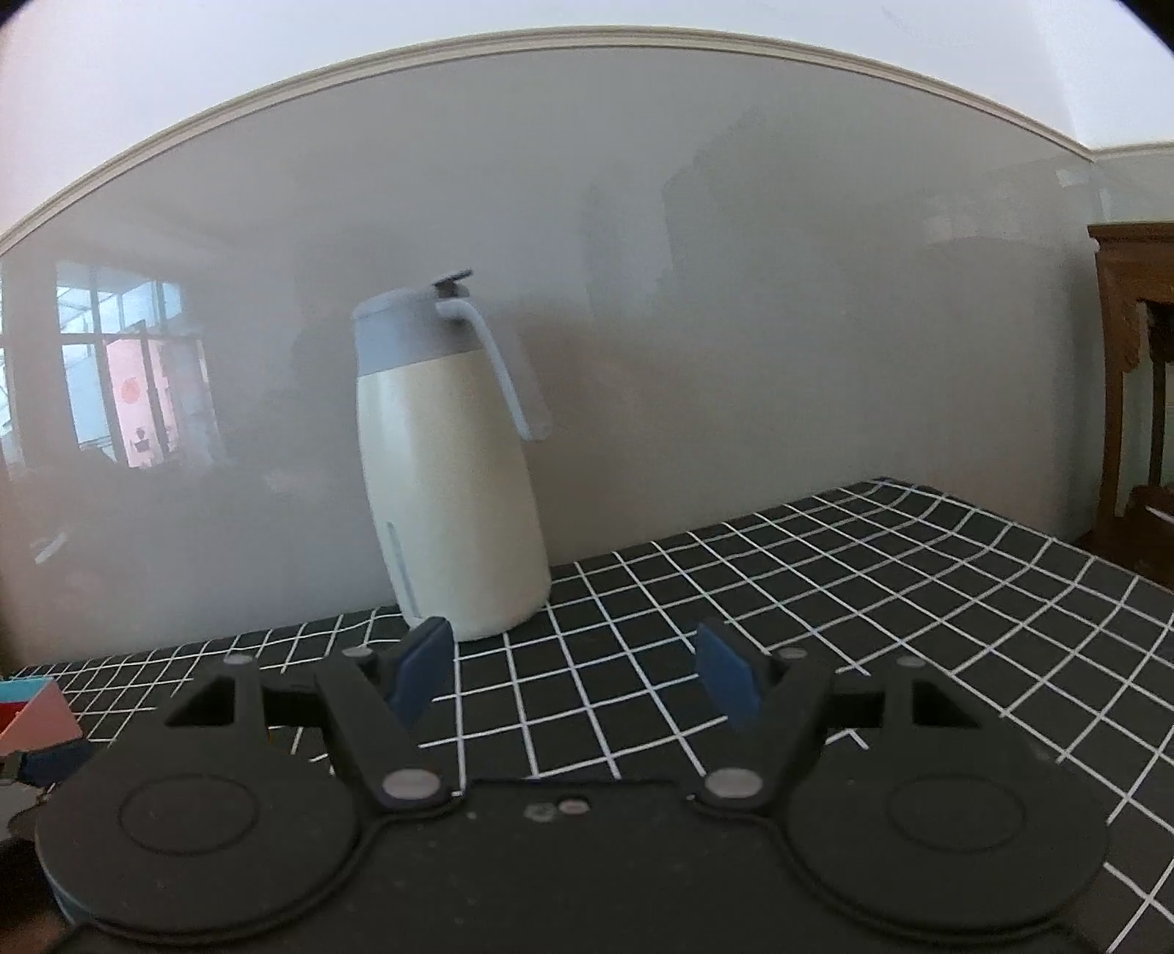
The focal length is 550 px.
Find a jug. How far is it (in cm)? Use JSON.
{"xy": [450, 395], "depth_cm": 35.7}
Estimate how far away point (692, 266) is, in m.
0.49
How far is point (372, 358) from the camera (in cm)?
35.7
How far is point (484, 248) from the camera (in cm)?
45.0
